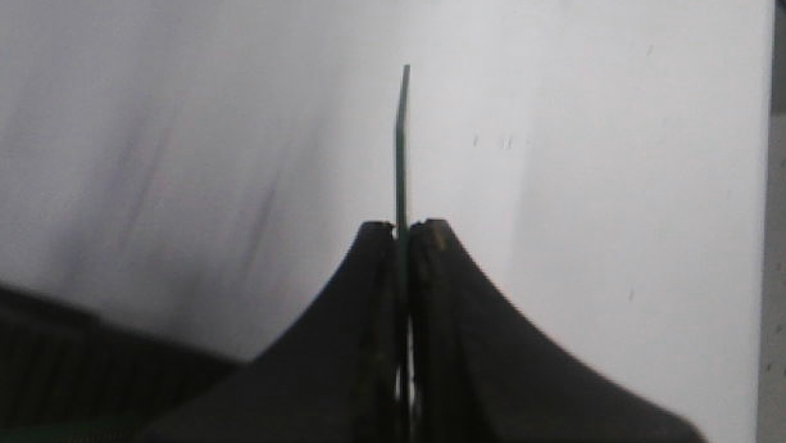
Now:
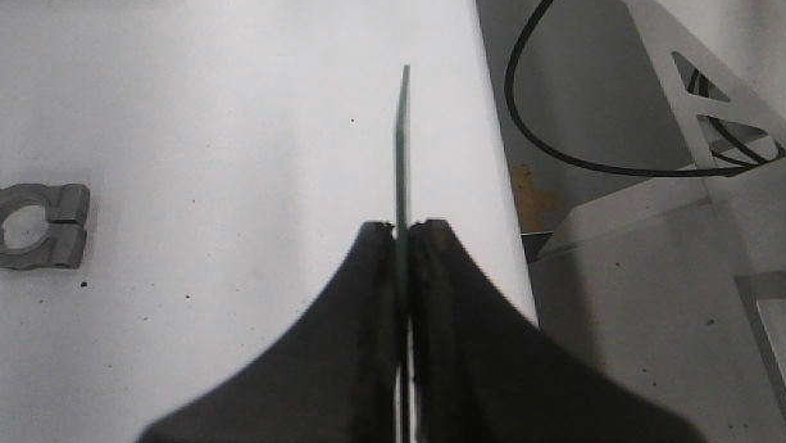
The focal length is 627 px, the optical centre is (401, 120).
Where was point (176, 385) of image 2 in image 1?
[446, 27]
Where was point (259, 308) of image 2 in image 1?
out of view
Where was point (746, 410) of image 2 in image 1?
out of view
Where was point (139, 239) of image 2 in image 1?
out of view
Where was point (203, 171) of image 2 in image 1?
out of view
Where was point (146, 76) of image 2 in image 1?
out of view
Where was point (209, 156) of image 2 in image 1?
out of view
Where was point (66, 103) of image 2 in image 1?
out of view
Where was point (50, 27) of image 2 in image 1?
out of view
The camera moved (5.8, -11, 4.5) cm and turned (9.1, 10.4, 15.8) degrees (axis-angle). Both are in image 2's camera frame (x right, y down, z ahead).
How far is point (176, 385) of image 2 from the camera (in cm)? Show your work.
Match in image 1: (446, 27)
Lens distortion: small
Without the rotation = (446, 27) rotated by (-9.1, -10.4, -15.8) degrees = (320, 133)
Parallax in y = 133 - 385 = -252 px
Pixels from centre = 133 - 120 = 13 px
Depth = (focal length * move down - pixels from centre * move ahead) / parallax = (627 * (-11) - 13 * 4.5) / (-252) = (-6897 - 58.5) / (-252) = -6955.5 / (-252) = 27.6 cm
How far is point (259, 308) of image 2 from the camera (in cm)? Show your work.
Match in image 1: out of view, so can't triangulate
Depth: about 29.9 cm
